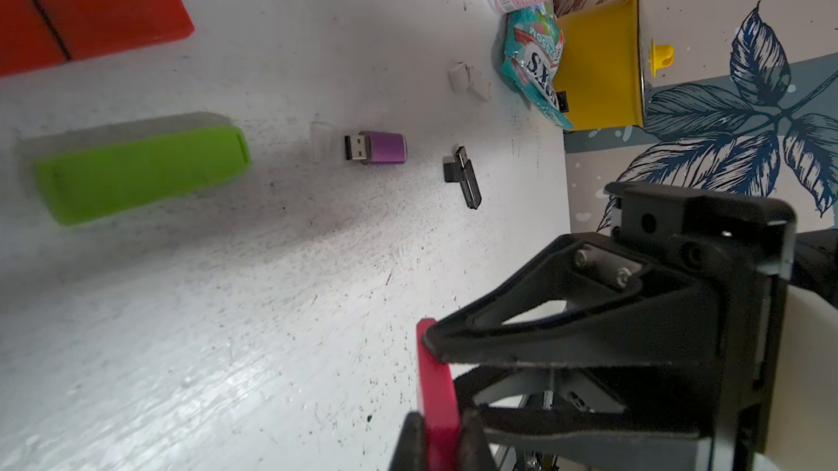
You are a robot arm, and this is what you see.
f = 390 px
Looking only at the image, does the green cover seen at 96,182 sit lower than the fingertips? No
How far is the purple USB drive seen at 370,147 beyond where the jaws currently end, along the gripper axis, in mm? ~138 mm
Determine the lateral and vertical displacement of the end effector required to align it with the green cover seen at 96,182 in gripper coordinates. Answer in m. 0.095 m left / 0.046 m up
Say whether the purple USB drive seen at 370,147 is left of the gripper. Yes
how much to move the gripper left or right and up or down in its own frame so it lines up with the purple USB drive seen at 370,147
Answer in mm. 37 mm left / 22 mm up
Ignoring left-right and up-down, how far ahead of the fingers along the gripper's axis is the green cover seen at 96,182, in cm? ~3.6 cm
